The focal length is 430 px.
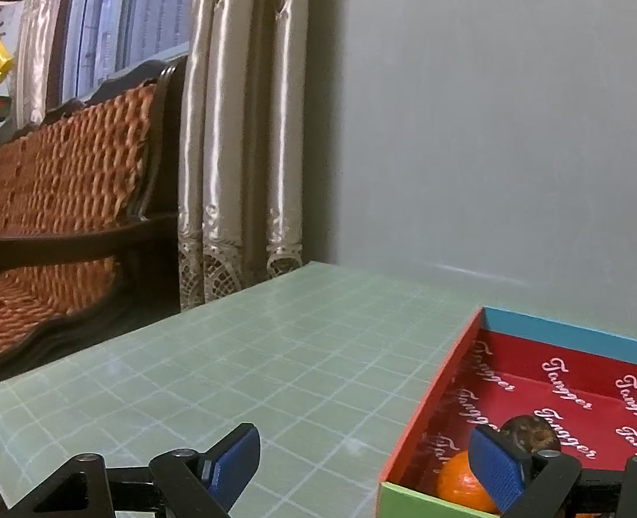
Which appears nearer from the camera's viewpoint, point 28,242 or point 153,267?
point 28,242

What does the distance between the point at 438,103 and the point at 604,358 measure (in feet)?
1.47

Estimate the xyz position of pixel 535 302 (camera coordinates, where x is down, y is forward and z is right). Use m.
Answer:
(0.054, 0.562, 0.307)

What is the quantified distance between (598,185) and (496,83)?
20.2 cm

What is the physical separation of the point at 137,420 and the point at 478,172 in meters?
0.53

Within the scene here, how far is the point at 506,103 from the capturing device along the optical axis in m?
0.55

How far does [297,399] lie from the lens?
0.31 meters

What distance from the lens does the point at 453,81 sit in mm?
589

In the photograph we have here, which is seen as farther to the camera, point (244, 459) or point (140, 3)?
point (140, 3)

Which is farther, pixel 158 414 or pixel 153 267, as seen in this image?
pixel 153 267

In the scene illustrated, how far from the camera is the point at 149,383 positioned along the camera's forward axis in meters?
0.32

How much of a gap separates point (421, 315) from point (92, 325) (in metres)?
0.58

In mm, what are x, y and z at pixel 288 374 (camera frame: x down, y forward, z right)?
(93, 345, -25)

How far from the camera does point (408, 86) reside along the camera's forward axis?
0.63 m

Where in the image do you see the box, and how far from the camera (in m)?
(618, 410), 0.276 m

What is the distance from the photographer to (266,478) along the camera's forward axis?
0.736 ft

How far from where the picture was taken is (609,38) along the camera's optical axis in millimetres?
440

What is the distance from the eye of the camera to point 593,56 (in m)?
0.46
